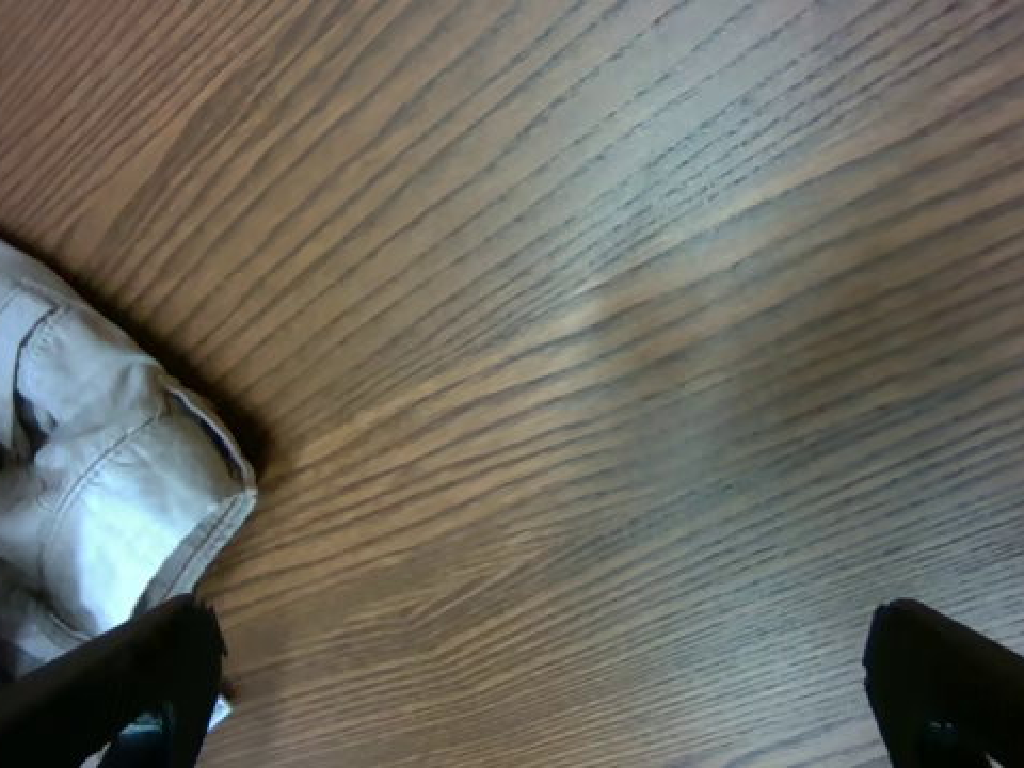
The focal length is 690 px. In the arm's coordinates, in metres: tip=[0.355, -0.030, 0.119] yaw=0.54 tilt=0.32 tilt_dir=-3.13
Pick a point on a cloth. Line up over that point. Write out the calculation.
Cloth: at (94, 468)
Where the gripper would land: (658, 387)
Gap right in the image ≈ -0.171 m
Gap up in the image ≈ -0.027 m
Image right, in the arm's axes = (cos(yaw), sin(yaw)) = (cos(0.54), sin(0.54)) = (0.858, 0.514)
Image up, in the arm's axes = (-sin(yaw), cos(yaw)) = (-0.514, 0.858)
Move = gap right × image right + gap up × image up = -0.171 × (0.858, 0.514) + (-0.027) × (-0.514, 0.858) = (-0.133, -0.111) m
Target = tip + move = (0.355, -0.030) + (-0.133, -0.111) = (0.222, -0.141) m
Length of the move = √((-0.133)² + (-0.111)²) = 0.173 m
Lined up to begin with (within 0.02 m)? 0.173 ≥ 0.02, so no
